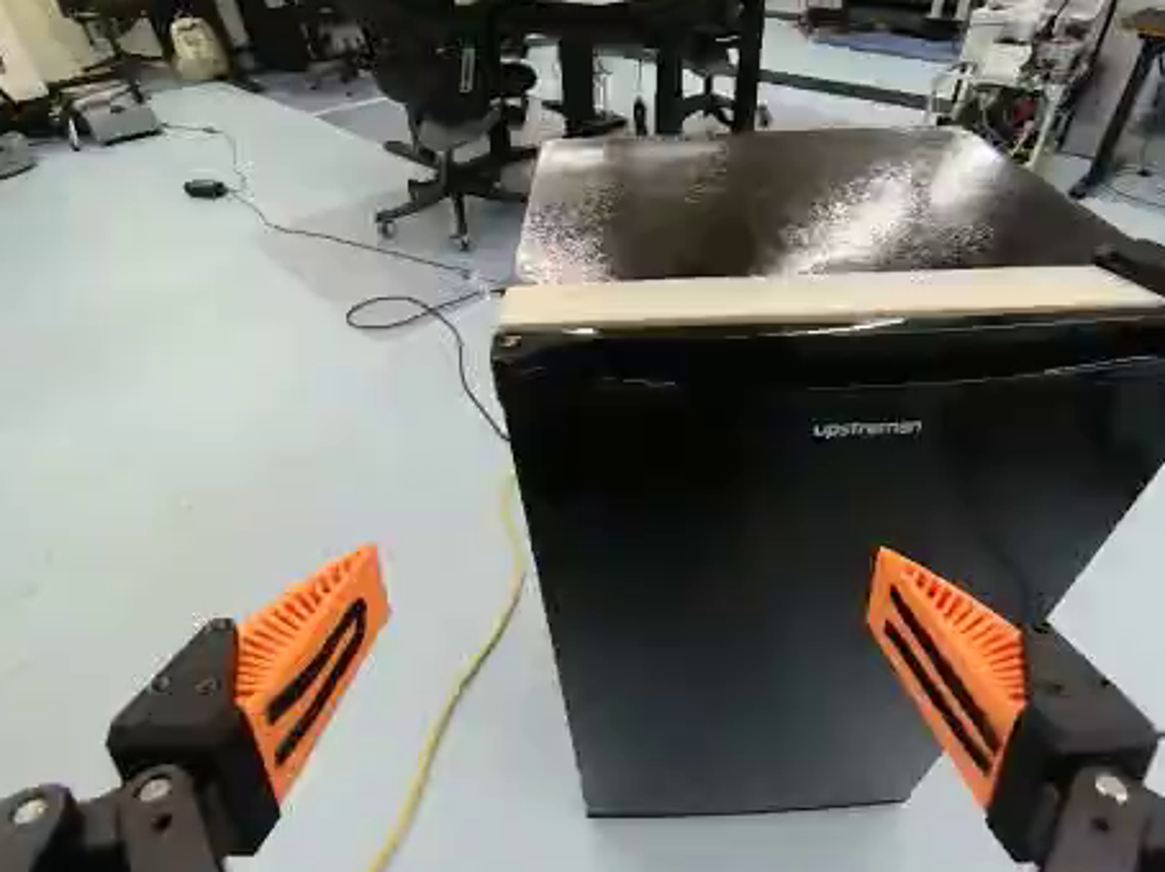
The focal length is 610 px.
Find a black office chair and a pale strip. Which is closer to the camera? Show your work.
Black office chair: at (427, 37), depth ~ 183.1 cm
Pale strip: at (835, 296), depth ~ 39.6 cm
Depths: 39.6 < 183.1
Closer: pale strip
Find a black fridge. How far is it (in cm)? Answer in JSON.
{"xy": [758, 591], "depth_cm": 51.7}
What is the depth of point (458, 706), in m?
1.005
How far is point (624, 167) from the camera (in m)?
0.591
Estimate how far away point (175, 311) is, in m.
2.031
